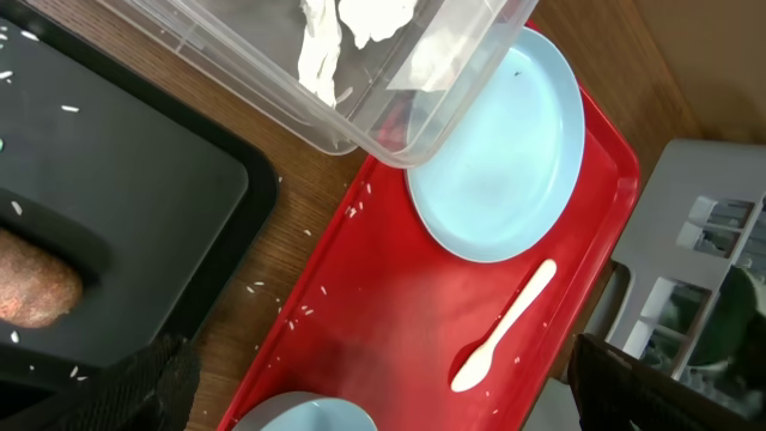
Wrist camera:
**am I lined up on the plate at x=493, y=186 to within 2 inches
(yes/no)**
no

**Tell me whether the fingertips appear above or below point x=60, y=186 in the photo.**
below

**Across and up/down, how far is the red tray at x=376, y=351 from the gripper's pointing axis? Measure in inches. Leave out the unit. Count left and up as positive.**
[0.2, -6.4]

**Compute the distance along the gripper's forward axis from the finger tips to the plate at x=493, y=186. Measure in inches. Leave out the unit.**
9.4

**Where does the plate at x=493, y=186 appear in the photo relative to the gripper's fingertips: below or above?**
above

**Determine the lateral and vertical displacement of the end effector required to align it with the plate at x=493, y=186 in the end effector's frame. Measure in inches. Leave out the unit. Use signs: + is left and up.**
[-3.7, -2.0]

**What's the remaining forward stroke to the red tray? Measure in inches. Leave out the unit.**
6.4

